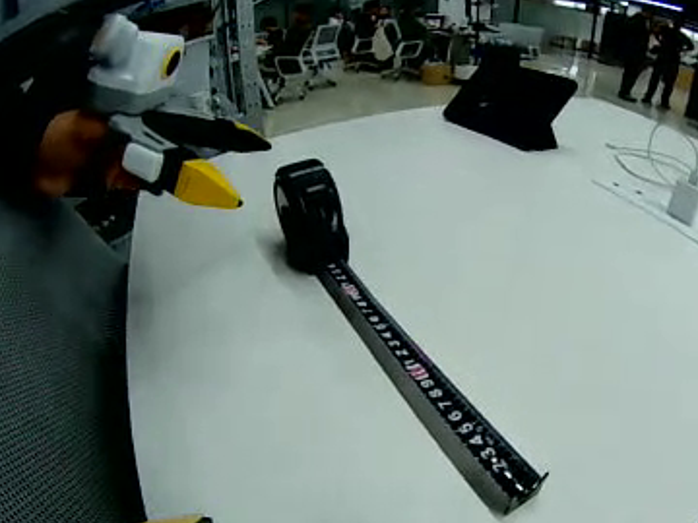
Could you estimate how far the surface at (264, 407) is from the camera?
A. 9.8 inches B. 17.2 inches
A. 9.8 inches
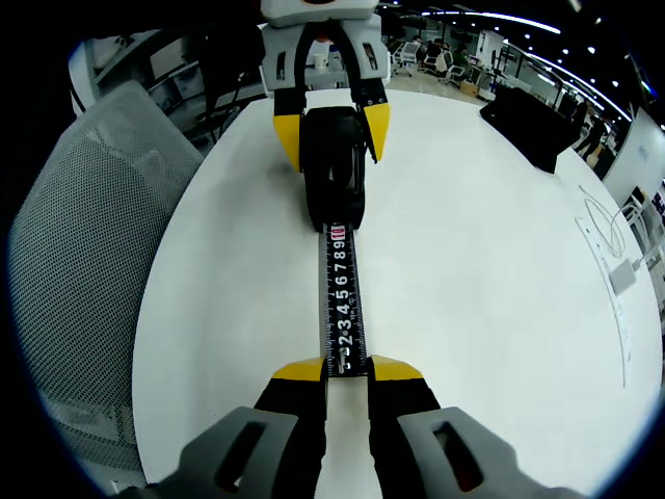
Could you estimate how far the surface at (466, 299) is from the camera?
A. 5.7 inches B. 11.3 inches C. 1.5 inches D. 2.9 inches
A. 5.7 inches
